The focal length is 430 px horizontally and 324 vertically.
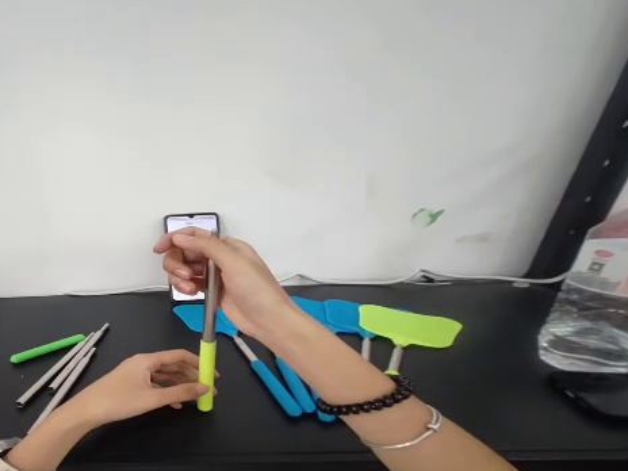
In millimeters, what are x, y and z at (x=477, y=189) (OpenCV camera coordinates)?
(201, -76, 773)

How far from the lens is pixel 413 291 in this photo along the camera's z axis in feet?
2.52

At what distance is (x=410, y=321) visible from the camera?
1.985ft

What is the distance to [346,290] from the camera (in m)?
0.75

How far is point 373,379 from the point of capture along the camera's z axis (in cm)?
29.9

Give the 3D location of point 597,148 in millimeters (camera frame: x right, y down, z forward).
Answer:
(313, -130, 769)

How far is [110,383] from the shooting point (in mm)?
277

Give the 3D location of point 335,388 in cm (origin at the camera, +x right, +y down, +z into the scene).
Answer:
(1.5, 13.0, 29.5)

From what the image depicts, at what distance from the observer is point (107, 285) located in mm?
623

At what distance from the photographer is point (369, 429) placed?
0.29 m

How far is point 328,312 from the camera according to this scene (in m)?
0.60

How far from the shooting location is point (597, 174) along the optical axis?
786 millimetres
